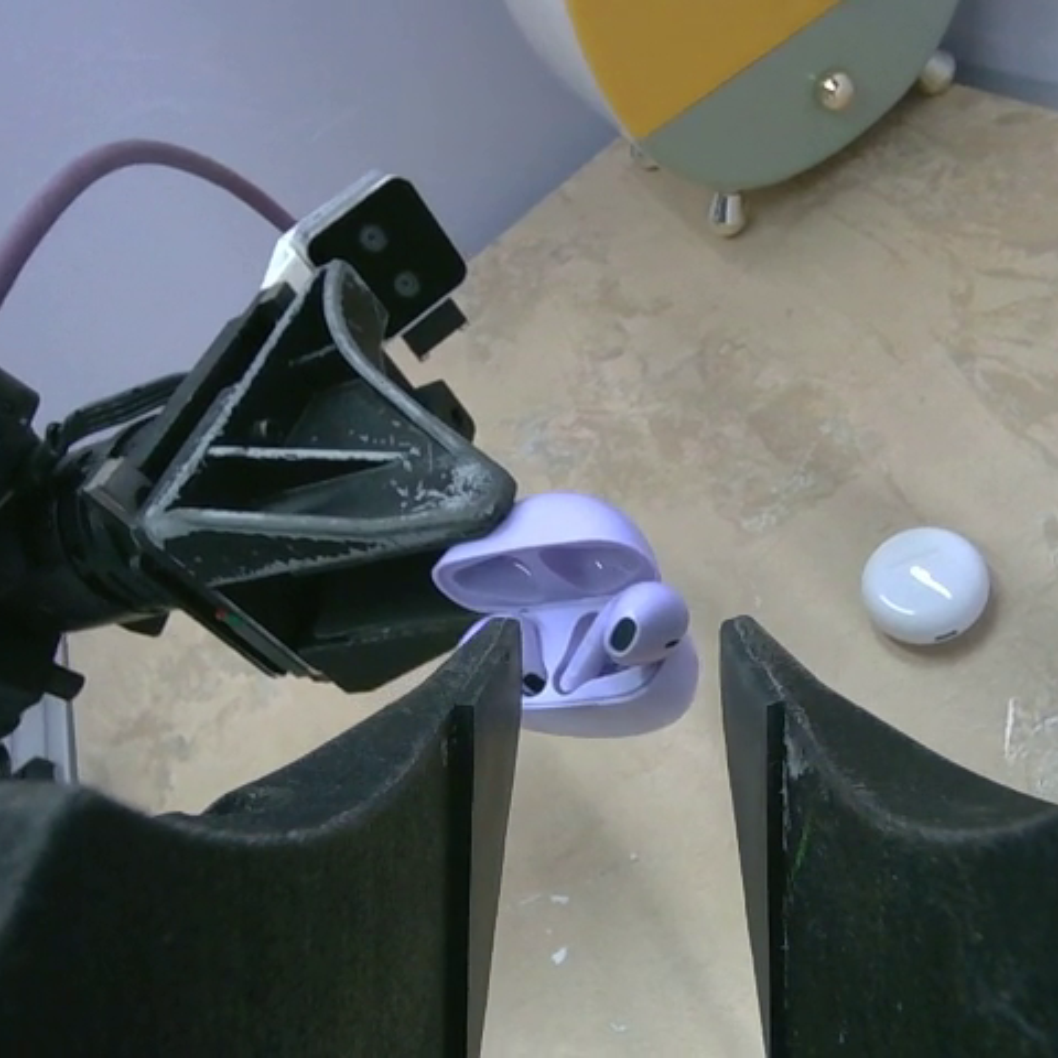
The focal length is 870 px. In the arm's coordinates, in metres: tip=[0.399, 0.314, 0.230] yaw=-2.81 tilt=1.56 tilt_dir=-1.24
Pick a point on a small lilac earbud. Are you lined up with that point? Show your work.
Small lilac earbud: at (644, 618)
Where the gripper would land if it went straight down: (620, 632)
Error right in the image ≈ 0.006 m
Error up in the image ≈ -0.001 m
Image right, in the arm's axes = (cos(yaw), sin(yaw)) = (cos(-2.81), sin(-2.81)) = (-0.946, -0.326)
Image up, in the arm's axes = (-sin(yaw), cos(yaw)) = (0.326, -0.946)
Move = error right × image right + error up × image up = 0.006 × (-0.946, -0.326) + (-0.001) × (0.326, -0.946) = (-0.006, -0.001) m
New position = tip + move = (0.399, 0.314) + (-0.006, -0.001) = (0.393, 0.313) m
Distance to move = √((-0.006)² + (-0.001)²) = 0.006 m
Lined up (within 0.02 m)? 0.006 < 0.02, so yes
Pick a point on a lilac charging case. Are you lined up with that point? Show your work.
Lilac charging case: at (565, 549)
Where the gripper would land if it went straight down: (620, 632)
Error right in the image ≈ -0.010 m
Error up in the image ≈ 0.018 m
Image right, in the arm's axes = (cos(yaw), sin(yaw)) = (cos(-2.81), sin(-2.81)) = (-0.946, -0.326)
Image up, in the arm's axes = (-sin(yaw), cos(yaw)) = (0.326, -0.946)
Move = error right × image right + error up × image up = -0.010 × (-0.946, -0.326) + 0.018 × (0.326, -0.946) = (0.015, -0.014) m
New position = tip + move = (0.399, 0.314) + (0.015, -0.014) = (0.414, 0.300) m
Distance to move = √(0.015² + (-0.014)²) = 0.021 m
Lined up (within 0.02 m)? 0.021 ≥ 0.02, so no
